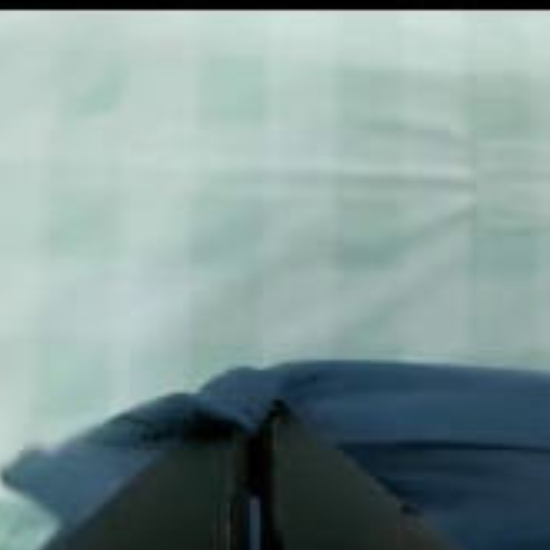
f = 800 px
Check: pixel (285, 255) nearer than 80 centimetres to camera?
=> Yep
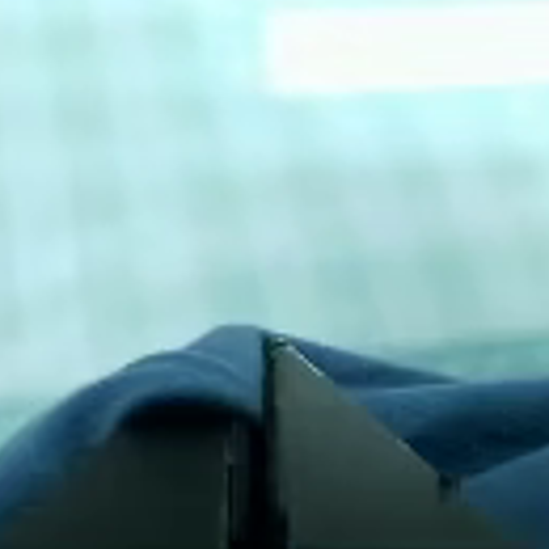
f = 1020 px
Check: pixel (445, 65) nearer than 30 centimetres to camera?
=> Nope
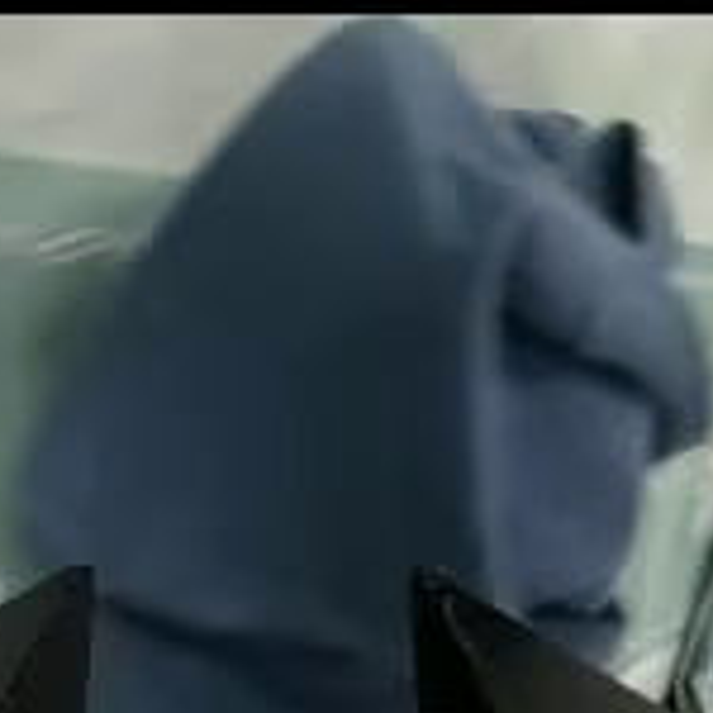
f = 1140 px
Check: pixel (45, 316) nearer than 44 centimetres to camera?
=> Yep
